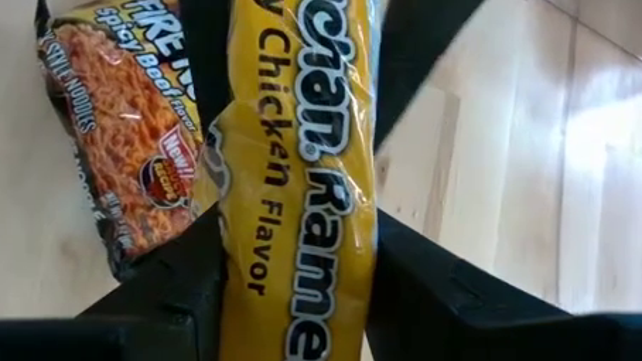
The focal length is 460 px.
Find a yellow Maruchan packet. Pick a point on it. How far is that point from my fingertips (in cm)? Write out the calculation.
Where the fingertips would meet: pixel (303, 227), depth ≈ 10.9 cm
Yellow Maruchan packet: pixel (287, 163), depth ≈ 7.8 cm
Ahead = object depth - fingertip depth = 7.8 - 10.9 = -3.1 cm
Right of the fingertips ≈ -0.6 cm
Down from the fingertips ≈ -1.6 cm
Total distance = √(ahead² + right² + down²) = √((-3.1)² + (-0.6)² + (-1.6)²) = 3.5 cm
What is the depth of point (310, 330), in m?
0.08
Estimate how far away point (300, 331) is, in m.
0.08
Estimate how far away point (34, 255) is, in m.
0.22
